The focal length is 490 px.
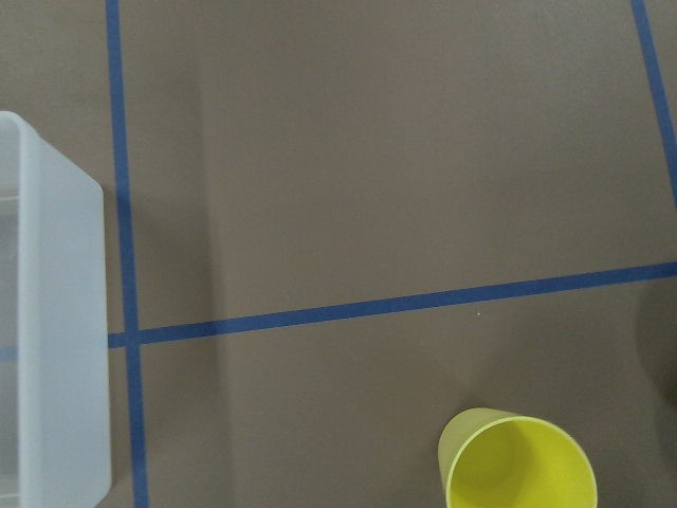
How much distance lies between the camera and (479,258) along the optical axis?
1.144 feet

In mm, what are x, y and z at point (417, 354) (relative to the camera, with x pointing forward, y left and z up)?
(342, -54, -67)

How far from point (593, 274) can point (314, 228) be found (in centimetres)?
20.0

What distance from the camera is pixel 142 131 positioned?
1.194ft

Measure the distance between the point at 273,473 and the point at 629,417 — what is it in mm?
246

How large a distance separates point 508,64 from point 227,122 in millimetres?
213

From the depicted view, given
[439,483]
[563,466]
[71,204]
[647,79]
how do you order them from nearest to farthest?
[563,466] < [71,204] < [439,483] < [647,79]

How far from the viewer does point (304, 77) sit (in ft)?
1.205

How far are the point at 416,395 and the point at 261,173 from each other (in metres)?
0.192

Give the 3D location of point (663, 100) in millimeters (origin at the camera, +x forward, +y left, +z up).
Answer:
(361, -240, 116)

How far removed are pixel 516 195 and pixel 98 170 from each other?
11.98 inches

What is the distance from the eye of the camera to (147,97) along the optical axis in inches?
14.46

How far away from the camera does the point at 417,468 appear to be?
333mm

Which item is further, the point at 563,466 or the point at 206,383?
the point at 206,383

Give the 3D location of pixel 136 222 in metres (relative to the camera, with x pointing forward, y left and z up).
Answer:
(0.356, 0.146, 0.025)

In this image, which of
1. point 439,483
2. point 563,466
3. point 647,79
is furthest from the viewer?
point 647,79

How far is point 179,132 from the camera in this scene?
36.3 cm

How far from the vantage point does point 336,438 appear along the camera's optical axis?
336 millimetres

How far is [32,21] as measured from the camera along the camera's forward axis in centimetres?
37.7

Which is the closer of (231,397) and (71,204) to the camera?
(71,204)

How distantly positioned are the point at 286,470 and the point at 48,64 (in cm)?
34.7

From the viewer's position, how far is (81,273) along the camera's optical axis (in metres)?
0.314

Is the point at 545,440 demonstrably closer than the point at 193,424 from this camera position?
Yes
